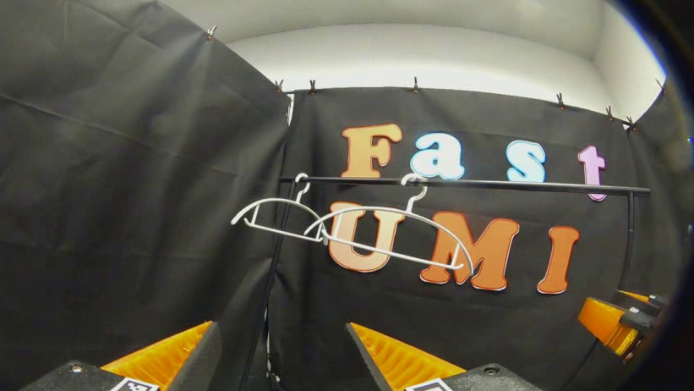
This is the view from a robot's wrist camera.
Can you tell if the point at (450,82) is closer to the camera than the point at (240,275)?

No

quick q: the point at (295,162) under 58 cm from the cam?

No

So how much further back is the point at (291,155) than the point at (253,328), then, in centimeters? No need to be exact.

~35 cm

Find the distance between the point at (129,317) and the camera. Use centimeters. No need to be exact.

~52 cm

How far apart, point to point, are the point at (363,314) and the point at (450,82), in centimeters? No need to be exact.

~122 cm

